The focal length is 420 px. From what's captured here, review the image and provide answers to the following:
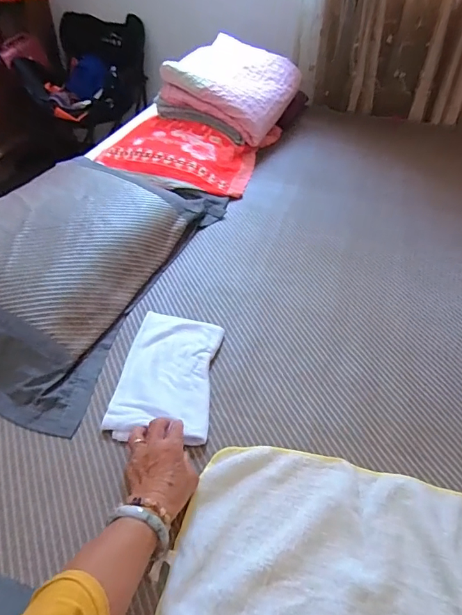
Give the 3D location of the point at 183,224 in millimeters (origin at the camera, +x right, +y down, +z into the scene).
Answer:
(-109, -194, 975)

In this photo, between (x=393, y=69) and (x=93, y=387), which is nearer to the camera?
(x=93, y=387)

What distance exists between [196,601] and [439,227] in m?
1.016

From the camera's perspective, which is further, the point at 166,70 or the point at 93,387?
the point at 166,70

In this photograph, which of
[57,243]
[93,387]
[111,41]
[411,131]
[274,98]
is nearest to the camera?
[93,387]

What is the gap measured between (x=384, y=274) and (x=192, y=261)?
437 mm

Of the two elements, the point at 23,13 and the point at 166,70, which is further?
the point at 23,13

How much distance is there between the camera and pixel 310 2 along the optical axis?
4.975 feet

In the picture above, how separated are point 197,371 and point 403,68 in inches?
57.62

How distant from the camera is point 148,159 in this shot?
1163 millimetres

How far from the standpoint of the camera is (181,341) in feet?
2.440

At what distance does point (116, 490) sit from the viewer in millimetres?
565

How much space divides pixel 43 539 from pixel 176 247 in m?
0.613

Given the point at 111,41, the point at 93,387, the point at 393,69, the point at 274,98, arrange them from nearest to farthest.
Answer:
1. the point at 93,387
2. the point at 274,98
3. the point at 393,69
4. the point at 111,41

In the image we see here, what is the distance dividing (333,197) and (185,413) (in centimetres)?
79.3

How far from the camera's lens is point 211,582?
19.31 inches

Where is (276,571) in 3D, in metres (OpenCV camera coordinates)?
(0.053, 0.310, 0.494)

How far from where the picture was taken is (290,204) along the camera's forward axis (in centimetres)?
114.4

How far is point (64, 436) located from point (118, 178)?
0.608 metres

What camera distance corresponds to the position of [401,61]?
60.15 inches

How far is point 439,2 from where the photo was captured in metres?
1.391

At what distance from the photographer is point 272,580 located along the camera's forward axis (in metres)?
0.489

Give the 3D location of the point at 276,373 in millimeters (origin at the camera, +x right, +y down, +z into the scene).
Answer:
(79, 116, 739)
